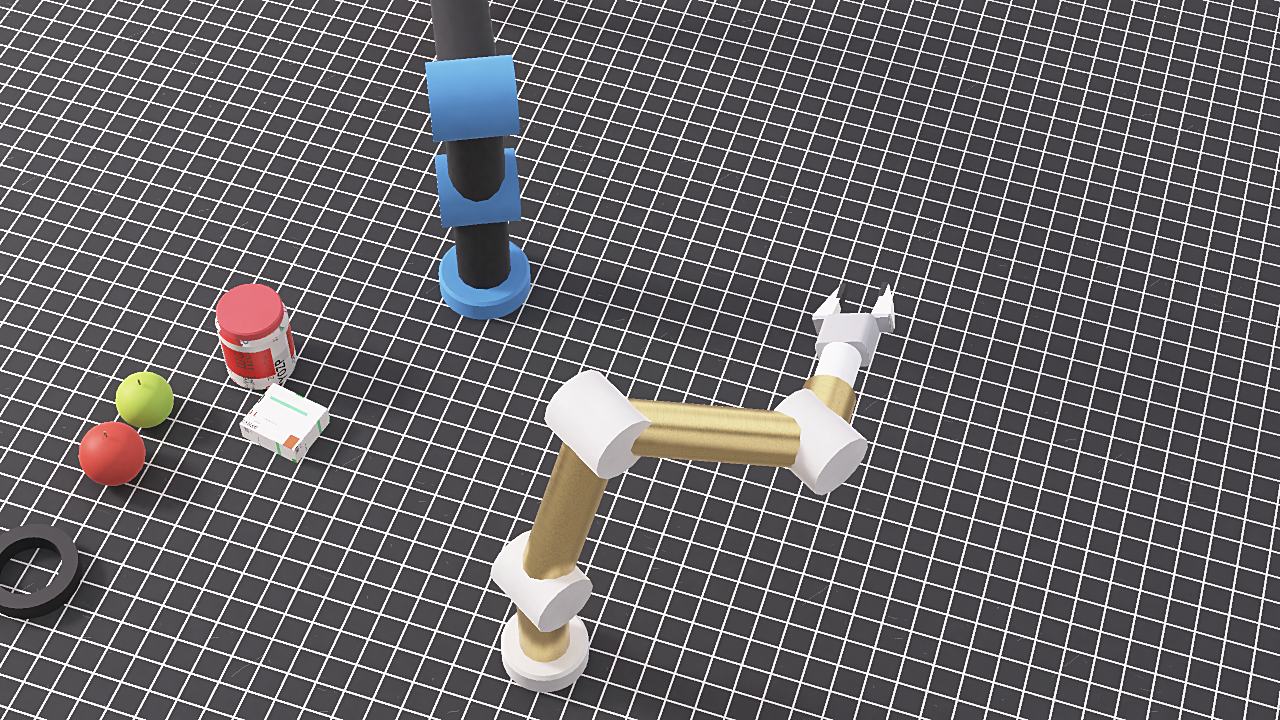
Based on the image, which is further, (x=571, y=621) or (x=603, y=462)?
(x=571, y=621)

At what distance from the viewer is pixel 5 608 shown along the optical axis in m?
2.219

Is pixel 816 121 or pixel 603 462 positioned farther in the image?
pixel 816 121

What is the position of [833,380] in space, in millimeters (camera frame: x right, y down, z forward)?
(199, 21, 2022)

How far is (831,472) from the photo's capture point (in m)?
1.973

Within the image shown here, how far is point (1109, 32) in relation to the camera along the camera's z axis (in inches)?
111.65

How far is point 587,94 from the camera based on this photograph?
2.747 m

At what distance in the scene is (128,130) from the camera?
106.07 inches

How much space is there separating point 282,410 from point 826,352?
705 millimetres

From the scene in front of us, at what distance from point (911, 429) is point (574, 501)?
0.593m

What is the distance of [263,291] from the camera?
238.1 centimetres

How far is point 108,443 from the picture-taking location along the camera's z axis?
2296 mm

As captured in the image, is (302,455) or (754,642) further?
(302,455)

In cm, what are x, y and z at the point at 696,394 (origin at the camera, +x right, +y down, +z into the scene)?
(7.0, 4.3, 243.6)

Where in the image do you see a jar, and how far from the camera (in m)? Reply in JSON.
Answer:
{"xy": [255, 336], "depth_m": 2.348}

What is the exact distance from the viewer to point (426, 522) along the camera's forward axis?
2.318 metres

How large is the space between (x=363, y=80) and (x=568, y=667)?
0.991 m

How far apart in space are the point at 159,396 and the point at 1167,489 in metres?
1.216
